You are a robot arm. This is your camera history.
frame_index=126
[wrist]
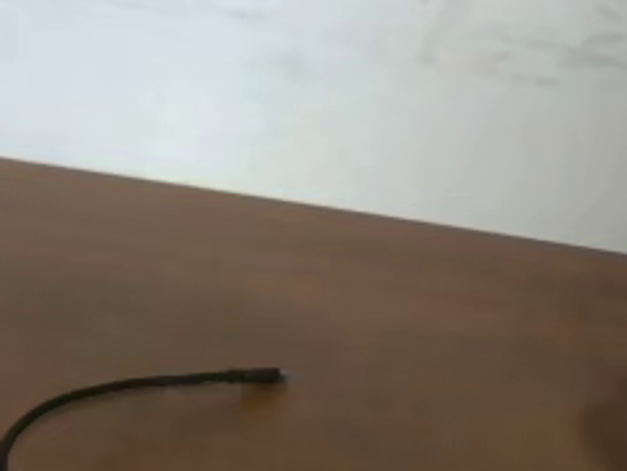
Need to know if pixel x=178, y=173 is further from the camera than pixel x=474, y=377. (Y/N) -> Y
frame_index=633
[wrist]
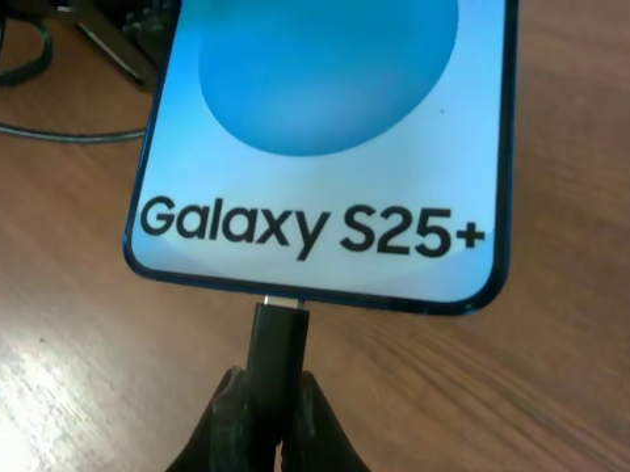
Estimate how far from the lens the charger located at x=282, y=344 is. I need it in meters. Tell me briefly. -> Roughly 0.083 m from the viewpoint.
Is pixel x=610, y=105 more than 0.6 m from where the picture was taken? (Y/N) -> N
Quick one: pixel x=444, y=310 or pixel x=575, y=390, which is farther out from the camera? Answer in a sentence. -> The farther one is pixel x=575, y=390.
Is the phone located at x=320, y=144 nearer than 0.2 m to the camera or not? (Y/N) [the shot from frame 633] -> Y
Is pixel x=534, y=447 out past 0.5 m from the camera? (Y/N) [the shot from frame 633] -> N
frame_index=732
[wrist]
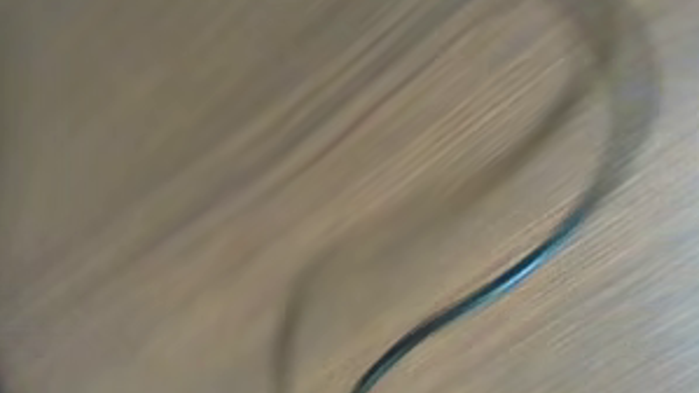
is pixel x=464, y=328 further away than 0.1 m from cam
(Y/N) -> Y
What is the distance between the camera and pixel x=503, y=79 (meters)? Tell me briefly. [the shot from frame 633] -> 0.080 m.
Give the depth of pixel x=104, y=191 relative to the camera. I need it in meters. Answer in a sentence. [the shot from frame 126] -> The depth is 0.618 m.
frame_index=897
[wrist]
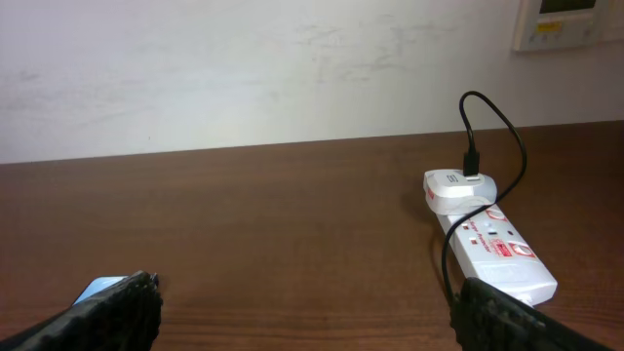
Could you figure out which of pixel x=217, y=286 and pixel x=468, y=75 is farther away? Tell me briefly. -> Pixel x=468, y=75.
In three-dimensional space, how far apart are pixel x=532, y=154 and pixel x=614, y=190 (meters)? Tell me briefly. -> Roughly 0.117 m in a straight line.
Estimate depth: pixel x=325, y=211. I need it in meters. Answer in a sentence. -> That's 0.421 m.
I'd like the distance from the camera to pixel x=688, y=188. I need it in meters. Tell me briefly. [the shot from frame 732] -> 0.275 m or so.
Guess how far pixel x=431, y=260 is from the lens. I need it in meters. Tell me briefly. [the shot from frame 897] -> 0.327 m from the camera.
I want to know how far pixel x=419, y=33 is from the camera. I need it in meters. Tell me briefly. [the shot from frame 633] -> Roughly 0.085 m from the viewpoint.
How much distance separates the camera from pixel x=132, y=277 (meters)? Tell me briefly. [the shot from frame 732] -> About 0.314 m from the camera.
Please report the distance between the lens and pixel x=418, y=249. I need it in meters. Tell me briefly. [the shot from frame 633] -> About 0.076 m from the camera.
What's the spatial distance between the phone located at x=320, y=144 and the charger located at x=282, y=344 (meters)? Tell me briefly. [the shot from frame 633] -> Straight line: 0.040 m.
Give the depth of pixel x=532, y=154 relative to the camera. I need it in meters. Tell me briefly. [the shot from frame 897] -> Approximately 0.500 m.
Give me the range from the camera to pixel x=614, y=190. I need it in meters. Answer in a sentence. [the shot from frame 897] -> The camera is 0.401 m from pixel x=614, y=190.
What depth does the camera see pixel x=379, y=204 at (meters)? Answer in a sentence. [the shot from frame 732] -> It's 0.293 m away.
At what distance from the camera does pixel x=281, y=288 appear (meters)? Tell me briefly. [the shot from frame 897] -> Maybe 0.315 m.
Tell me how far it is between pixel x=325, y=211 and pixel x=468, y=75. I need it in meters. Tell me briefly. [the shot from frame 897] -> Looks like 0.367 m.
